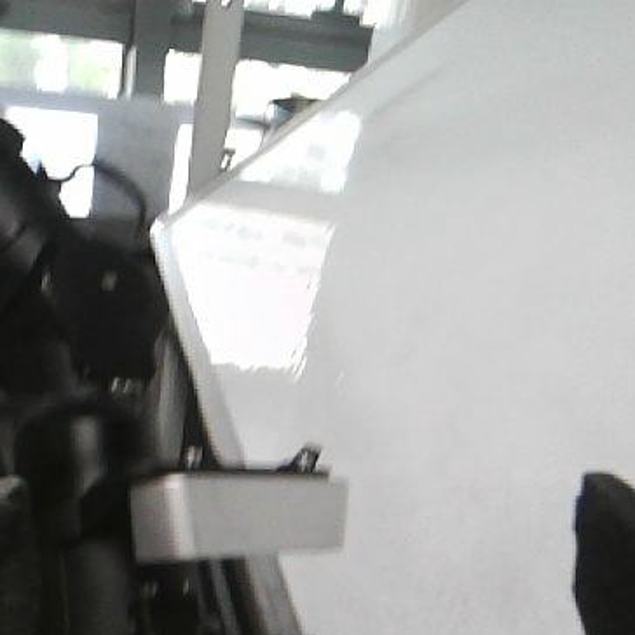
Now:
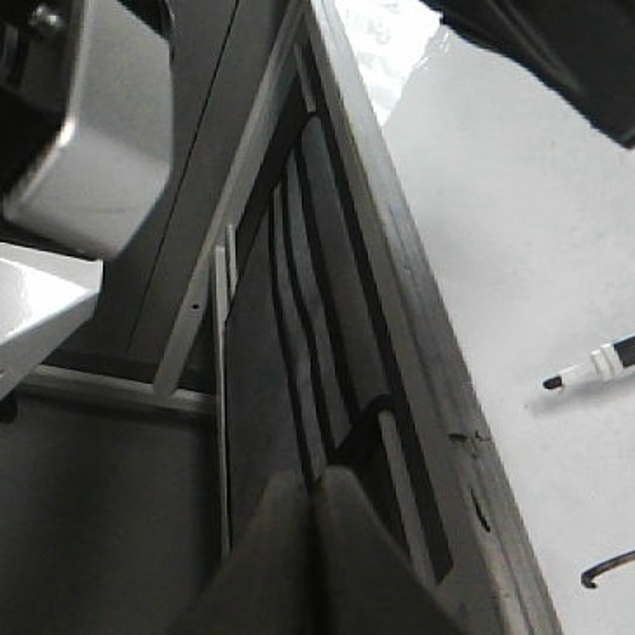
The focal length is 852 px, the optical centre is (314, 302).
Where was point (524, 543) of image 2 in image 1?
out of view
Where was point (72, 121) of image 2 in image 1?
moved
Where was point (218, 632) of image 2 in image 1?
on the gripper
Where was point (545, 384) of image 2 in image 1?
out of view
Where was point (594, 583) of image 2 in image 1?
out of view
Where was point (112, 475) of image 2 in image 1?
out of view
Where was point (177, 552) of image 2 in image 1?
out of view
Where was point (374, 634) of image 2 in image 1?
on the gripper
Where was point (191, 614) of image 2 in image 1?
on the gripper
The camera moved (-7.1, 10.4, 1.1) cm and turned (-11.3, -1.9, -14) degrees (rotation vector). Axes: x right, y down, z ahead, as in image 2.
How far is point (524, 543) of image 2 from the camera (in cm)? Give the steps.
Match in image 1: out of view, so can't triangulate
Depth ≈ 31.3 cm
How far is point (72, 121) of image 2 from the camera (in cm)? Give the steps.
Match in image 1: it moved, so can't triangulate
Depth ≈ 14.9 cm
